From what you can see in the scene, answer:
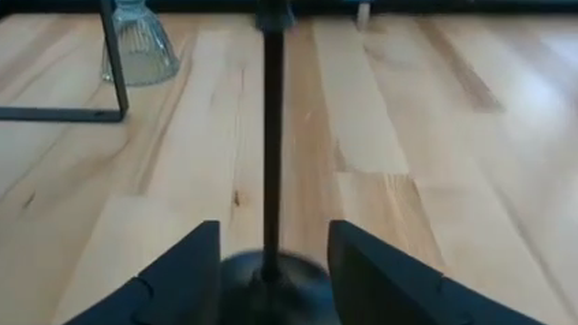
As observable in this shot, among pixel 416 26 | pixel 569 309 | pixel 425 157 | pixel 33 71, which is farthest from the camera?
pixel 416 26

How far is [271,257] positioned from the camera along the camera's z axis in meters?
0.17

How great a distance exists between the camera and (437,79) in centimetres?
39.3

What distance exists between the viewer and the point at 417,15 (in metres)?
0.53

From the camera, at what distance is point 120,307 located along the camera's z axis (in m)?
0.06

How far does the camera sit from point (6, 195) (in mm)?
245

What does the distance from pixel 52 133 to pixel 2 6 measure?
1.013 ft

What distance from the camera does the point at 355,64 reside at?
1.352ft

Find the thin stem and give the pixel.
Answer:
[273,149]

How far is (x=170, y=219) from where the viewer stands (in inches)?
9.38

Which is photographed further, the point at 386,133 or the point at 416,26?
the point at 416,26

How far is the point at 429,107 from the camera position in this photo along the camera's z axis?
35.2 cm

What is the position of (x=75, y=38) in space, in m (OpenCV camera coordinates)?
(-0.229, -0.133, 0.452)

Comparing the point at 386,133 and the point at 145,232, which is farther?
the point at 386,133

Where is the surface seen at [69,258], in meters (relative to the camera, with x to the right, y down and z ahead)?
(-0.111, 0.049, 0.211)

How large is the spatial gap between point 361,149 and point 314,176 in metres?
0.05

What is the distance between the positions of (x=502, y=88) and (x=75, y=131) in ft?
1.11

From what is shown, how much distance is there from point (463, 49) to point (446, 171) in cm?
21.0
